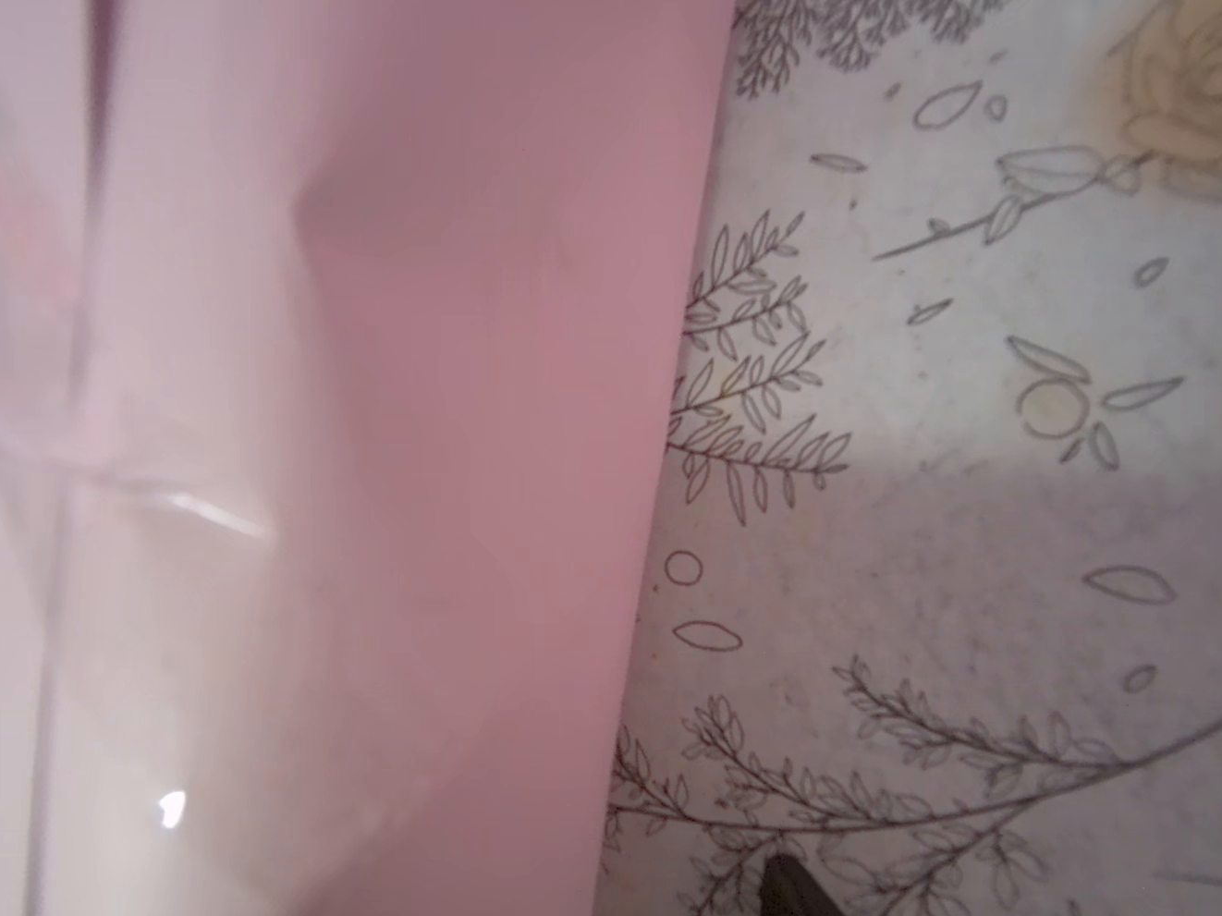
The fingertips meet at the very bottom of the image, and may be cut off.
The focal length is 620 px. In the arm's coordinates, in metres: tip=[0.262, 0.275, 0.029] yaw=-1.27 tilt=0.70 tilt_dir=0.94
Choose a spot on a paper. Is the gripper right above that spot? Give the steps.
Paper: pixel (1054, 649)
Where the gripper would land: (616, 851)
Error right in the image: about 0.065 m
Error up in the image: about 0.035 m
Image right, in the arm's axes = (cos(yaw), sin(yaw)) = (cos(-1.27), sin(-1.27)) = (0.296, -0.955)
Image up, in the arm's axes = (-sin(yaw), cos(yaw)) = (0.955, 0.296)
Move = error right * image right + error up * image up = 0.065 * (0.296, -0.955) + 0.035 * (0.955, 0.296) = (0.053, -0.052) m
Target = tip + move = (0.262, 0.275) + (0.053, -0.052) = (0.315, 0.223) m
Distance to move = sqrt(0.053^2 + (-0.052)^2) = 0.074 m
Lined up (within 0.02 m)? 0.074 >= 0.02, so no
